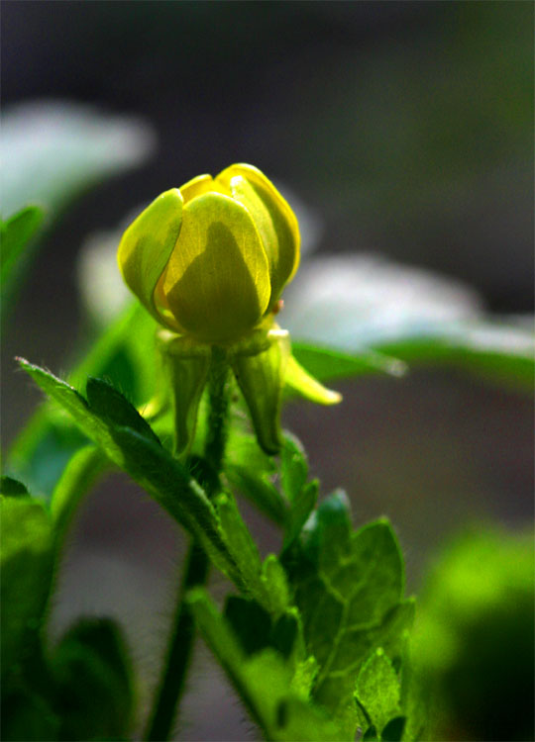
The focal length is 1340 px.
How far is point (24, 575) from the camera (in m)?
0.083
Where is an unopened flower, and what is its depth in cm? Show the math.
Location: (221, 291)
Endpoints: (199, 176), (265, 449)
Size in pixels = sqrt((265 - 199)**2 + (449 - 176)**2) = 281 px
Actual size ~ 1.8 cm
Distance from the camera = focal length * actual size / size in pixels = 1340 * 1.8 / 281 = 8.6 cm
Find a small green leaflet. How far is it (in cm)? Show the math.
Location: (141, 458)
Endpoints: (22, 359), (238, 581)
Size in pixels = sqrt((238 - 22)**2 + (581 - 359)**2) = 310 px
Actual size ~ 1.8 cm
Distance from the camera = focal length * actual size / size in pixels = 1340 * 1.8 / 310 = 7.8 cm
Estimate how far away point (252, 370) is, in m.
0.088
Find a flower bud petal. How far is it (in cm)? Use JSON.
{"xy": [216, 271], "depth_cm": 8.2}
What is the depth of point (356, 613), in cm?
8.8
